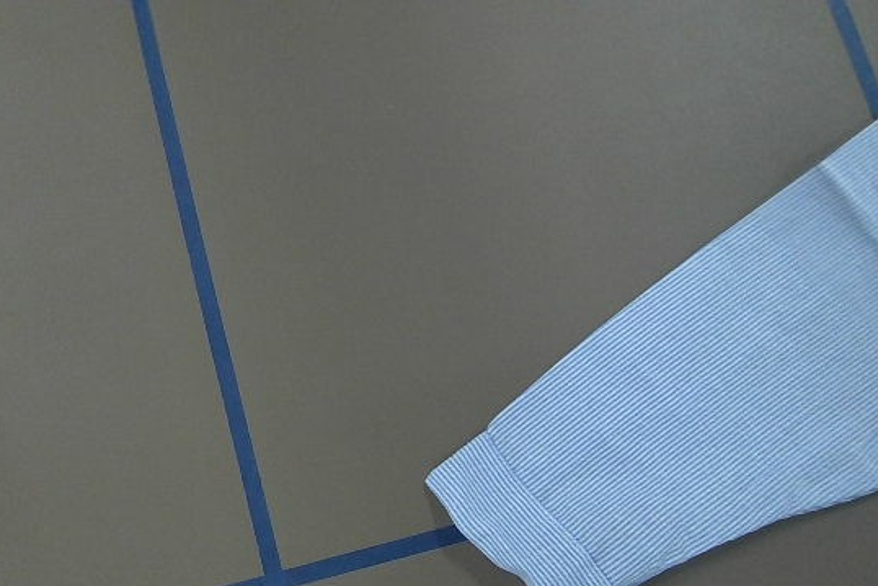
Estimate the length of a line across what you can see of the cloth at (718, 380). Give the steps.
Actual span ≈ 14.4 cm
Edges: (651, 289), (811, 508)
Apparent span = √((811 − 651)² + (508 − 289)²) = 271 px
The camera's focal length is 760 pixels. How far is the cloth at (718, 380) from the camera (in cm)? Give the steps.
Distance from the camera = focal length × actual span ÷ apparent span = 760 × 14.4 ÷ 271 = 40.4 cm
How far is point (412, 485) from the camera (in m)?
0.414
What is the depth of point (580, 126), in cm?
43.9
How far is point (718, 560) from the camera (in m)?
0.403
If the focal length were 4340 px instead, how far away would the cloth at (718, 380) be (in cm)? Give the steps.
Distance from the camera = focal length × actual span ÷ apparent span = 4340 × 14.4 ÷ 271 = 230.6 cm
